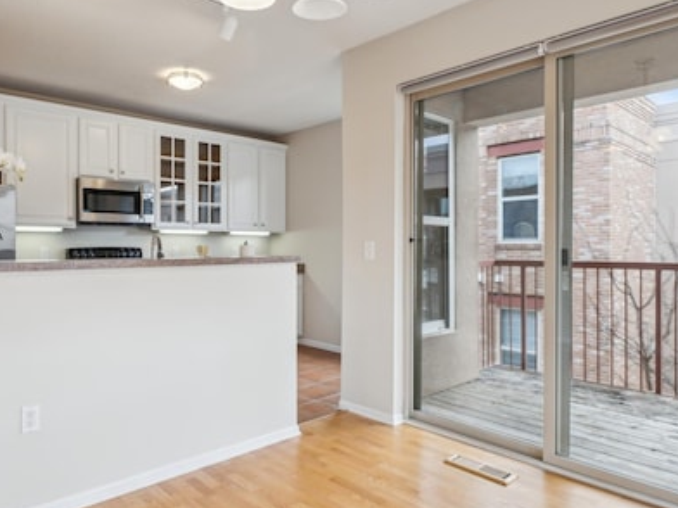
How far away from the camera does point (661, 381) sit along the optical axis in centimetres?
271

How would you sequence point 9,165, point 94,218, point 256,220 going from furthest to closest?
1. point 256,220
2. point 94,218
3. point 9,165

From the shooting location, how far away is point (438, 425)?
3.39 metres

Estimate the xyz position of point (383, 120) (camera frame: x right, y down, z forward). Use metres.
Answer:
(0.28, -0.90, 3.50)

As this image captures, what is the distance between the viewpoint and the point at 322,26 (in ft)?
10.7

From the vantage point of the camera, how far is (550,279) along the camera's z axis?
283cm

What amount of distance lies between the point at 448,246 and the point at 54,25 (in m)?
2.91

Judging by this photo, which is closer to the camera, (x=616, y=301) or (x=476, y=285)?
(x=616, y=301)

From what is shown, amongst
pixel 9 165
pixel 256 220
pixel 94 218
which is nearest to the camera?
pixel 9 165

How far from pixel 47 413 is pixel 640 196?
2914mm

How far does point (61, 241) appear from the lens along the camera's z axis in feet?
15.5

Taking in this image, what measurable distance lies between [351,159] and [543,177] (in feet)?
4.27

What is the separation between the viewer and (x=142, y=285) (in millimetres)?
2428

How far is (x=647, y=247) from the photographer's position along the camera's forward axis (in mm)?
2627

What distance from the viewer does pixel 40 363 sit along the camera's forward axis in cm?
209

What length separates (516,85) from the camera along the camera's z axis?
3.09 metres

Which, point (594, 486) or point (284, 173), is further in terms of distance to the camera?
point (284, 173)

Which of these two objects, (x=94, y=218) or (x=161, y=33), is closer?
(x=161, y=33)

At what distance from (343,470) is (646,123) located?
228 cm

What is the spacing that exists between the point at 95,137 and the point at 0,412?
10.6 ft

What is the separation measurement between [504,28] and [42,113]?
370 centimetres

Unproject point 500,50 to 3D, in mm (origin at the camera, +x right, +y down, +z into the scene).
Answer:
(868, -1114, 2921)

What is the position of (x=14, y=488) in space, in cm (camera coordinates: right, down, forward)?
(-136, 98, 203)
